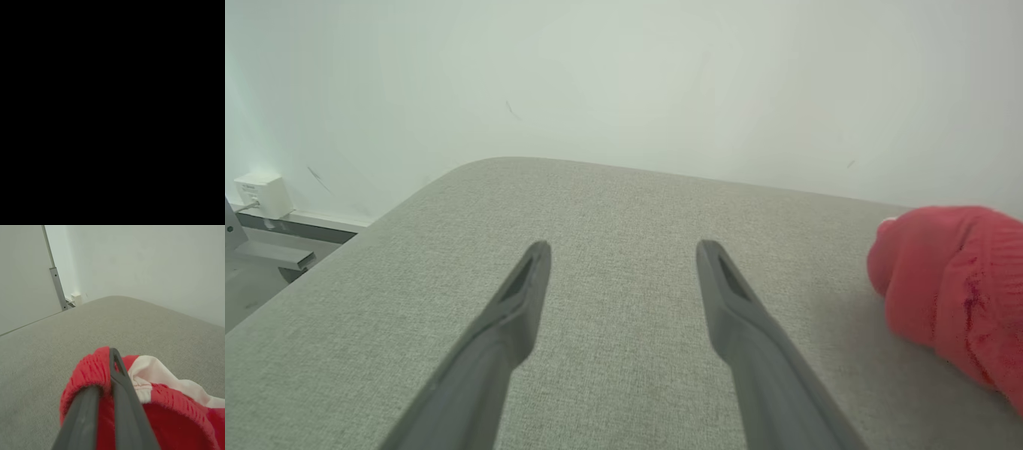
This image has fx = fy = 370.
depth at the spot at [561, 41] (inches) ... 22.4
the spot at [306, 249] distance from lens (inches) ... 30.6
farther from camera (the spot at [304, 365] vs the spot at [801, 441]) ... spot at [304, 365]
